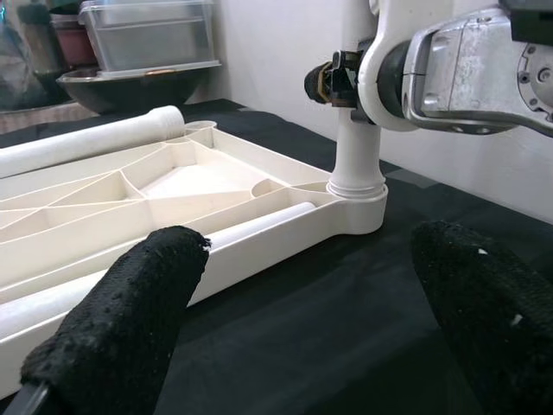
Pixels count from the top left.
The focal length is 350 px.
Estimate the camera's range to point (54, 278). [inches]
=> 8.8 in
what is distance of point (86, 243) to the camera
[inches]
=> 11.3 in
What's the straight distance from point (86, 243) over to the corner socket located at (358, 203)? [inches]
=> 8.9 in
